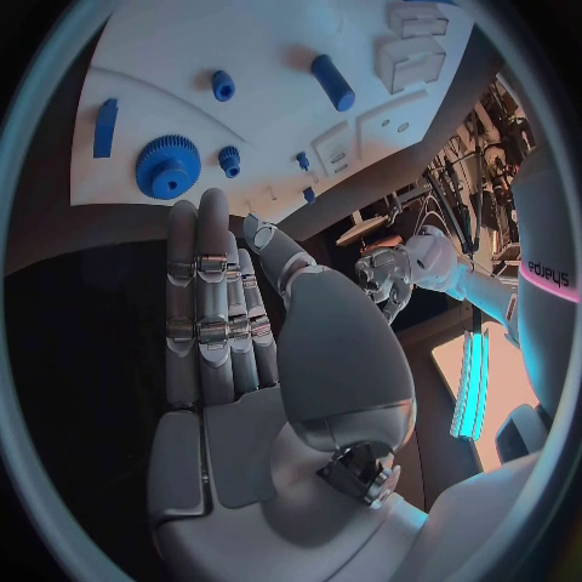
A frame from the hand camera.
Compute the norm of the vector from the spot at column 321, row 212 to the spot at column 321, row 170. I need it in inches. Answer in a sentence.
From the spot at column 321, row 212 to the spot at column 321, row 170 it is 10.2 inches.
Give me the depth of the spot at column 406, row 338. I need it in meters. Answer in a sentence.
The distance from the camera to the spot at column 406, row 338 is 2.285 meters.
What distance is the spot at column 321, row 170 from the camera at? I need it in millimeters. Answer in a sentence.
The spot at column 321, row 170 appears at a camera distance of 246 millimeters.
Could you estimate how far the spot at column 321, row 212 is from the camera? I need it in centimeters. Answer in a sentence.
The spot at column 321, row 212 sits 49.7 centimeters from the camera.
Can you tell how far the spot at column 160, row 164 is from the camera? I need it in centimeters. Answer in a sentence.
Along the camera's viewing axis, the spot at column 160, row 164 is 9.0 centimeters out.
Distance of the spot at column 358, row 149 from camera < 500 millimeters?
Yes
